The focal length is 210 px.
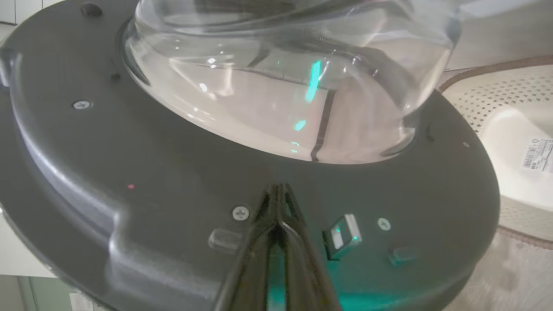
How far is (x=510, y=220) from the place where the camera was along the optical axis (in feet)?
1.266

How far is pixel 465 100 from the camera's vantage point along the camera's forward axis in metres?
0.410

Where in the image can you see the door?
[129,150]

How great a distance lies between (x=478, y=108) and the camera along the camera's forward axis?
417mm

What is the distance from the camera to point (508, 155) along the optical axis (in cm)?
41.1

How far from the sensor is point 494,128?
438 mm

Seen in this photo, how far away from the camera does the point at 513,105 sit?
0.379 m
